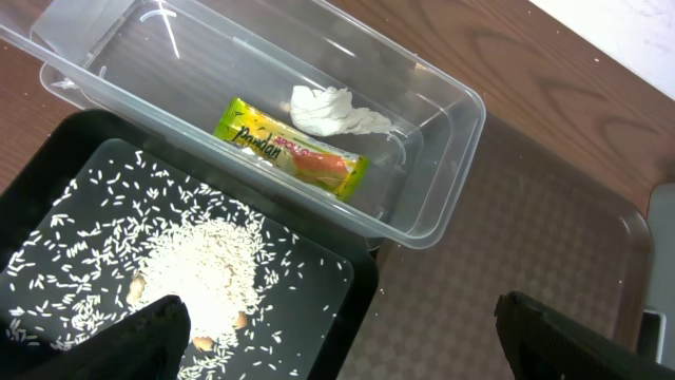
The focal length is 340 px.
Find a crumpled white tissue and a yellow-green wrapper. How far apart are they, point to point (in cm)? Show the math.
Crumpled white tissue: at (332, 111), depth ≈ 30.3 cm
Yellow-green wrapper: at (290, 148), depth ≈ 30.9 cm
Gap across the image ≈ 5.0 cm
Depth gap = 30.9 - 30.3 = 0.6 cm
Total distance = √(gap across the image² + depth gap²) = √(5.0² + 0.6²) = 5.0 cm
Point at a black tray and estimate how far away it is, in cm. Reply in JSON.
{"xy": [353, 290], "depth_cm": 31.0}
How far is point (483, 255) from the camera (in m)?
0.35
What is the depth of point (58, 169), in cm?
26.4
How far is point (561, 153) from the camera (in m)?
0.41
